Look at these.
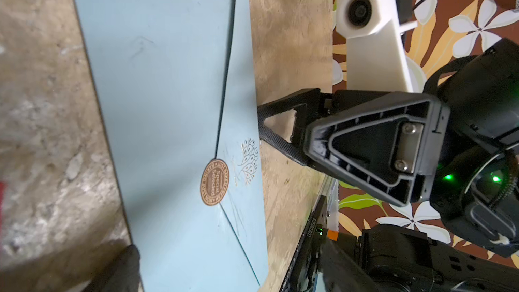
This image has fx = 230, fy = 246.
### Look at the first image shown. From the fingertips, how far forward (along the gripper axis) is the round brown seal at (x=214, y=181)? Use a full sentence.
Along the tool axis, the round brown seal at (x=214, y=181) sits beyond the tool tip by 5.2 cm.

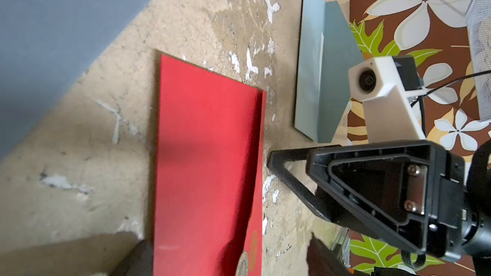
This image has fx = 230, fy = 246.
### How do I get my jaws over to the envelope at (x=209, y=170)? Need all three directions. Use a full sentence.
Expressed in the hand's own frame, the displacement to the envelope at (x=209, y=170) is 1.3 cm left, 0.8 cm up and 4.2 cm forward.

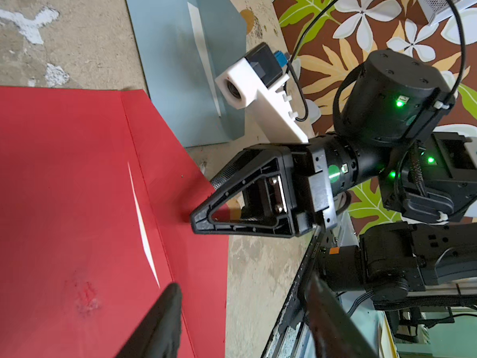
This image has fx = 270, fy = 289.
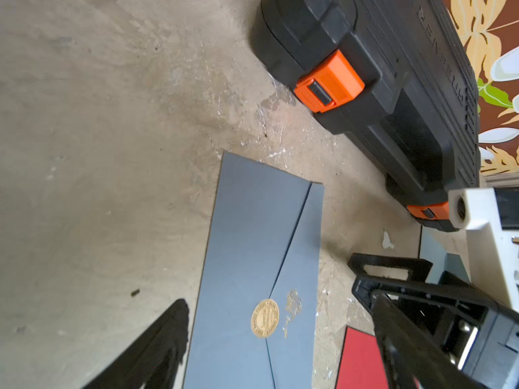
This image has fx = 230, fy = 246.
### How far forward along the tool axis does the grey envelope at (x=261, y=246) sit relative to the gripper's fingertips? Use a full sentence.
Along the gripper's pointing direction, the grey envelope at (x=261, y=246) lies ahead of the fingertips by 7.7 cm.

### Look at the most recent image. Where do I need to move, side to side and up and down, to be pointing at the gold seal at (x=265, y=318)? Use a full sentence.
To aim the arm at the gold seal at (x=265, y=318), jog it 1.5 cm left and 7.8 cm down.

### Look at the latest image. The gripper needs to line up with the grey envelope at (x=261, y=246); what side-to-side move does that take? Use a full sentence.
Measured left/right from the fingertips, the grey envelope at (x=261, y=246) sits 1.8 cm left.

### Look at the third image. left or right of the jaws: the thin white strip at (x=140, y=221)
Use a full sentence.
Compared with the jaws, the thin white strip at (x=140, y=221) is off to the left.

